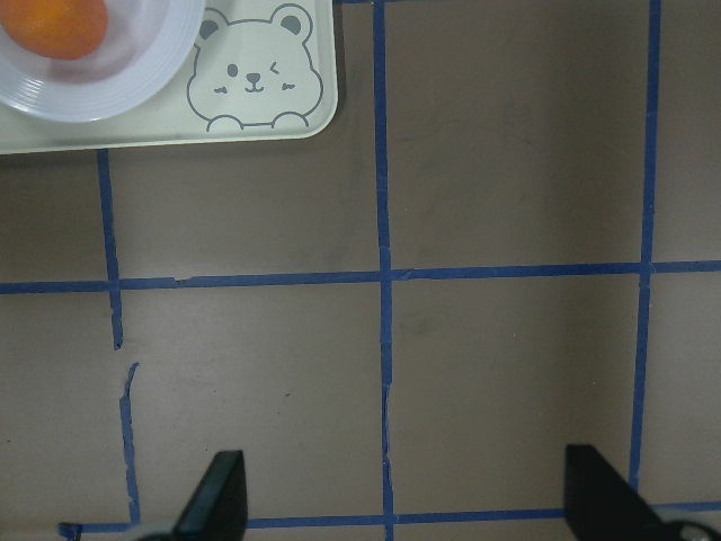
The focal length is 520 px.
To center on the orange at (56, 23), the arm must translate left.
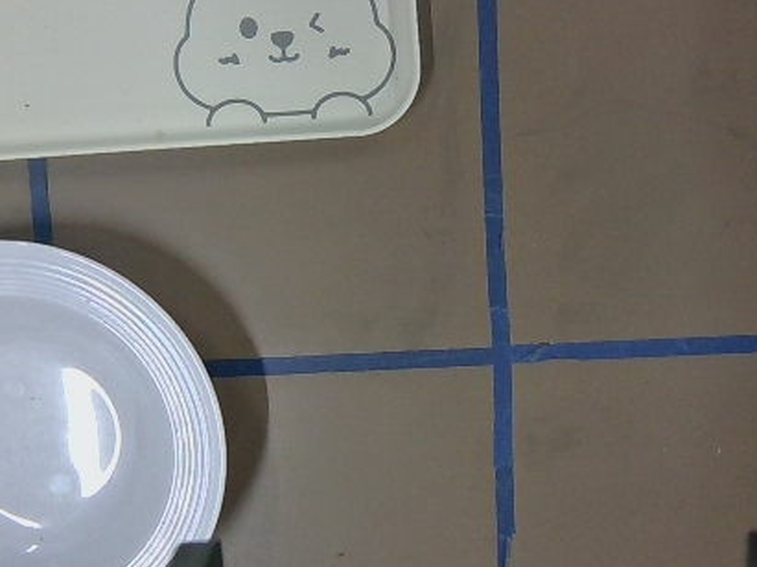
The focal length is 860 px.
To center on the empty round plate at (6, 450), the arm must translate left.
